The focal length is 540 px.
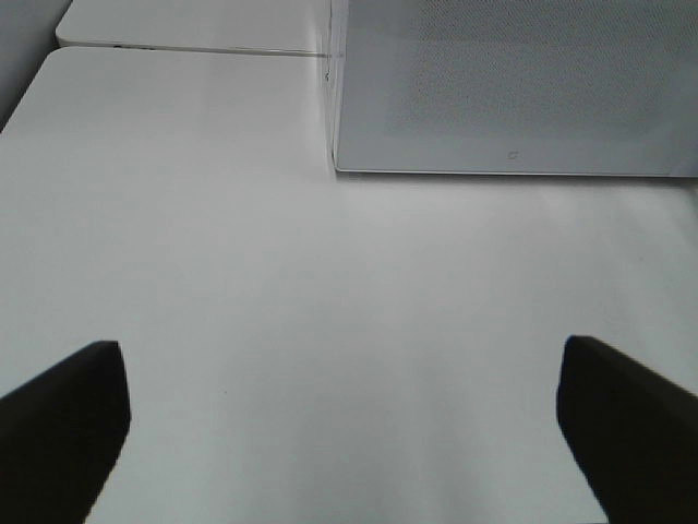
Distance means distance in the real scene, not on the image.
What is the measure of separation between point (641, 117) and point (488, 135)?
0.116 m

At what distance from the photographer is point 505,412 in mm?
323

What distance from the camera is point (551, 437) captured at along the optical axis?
316mm

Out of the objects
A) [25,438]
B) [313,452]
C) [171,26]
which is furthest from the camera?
[171,26]

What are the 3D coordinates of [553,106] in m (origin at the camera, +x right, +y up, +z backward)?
(0.155, 0.099, -0.407)

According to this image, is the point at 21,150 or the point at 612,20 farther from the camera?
the point at 21,150

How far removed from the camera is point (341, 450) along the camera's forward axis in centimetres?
30.8

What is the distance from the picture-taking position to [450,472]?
0.302 meters

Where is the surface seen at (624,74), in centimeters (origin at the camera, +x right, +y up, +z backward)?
(19.8, 11.7, -38.8)

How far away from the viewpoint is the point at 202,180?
0.453 m

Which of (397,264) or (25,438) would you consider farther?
(397,264)

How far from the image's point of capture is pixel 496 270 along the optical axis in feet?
1.315

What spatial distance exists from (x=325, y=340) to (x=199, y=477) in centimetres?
11.0

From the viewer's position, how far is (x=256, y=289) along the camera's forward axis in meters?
0.381

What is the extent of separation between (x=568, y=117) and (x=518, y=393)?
215 mm

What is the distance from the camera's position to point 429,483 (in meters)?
0.298

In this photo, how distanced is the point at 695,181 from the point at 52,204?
1.772ft
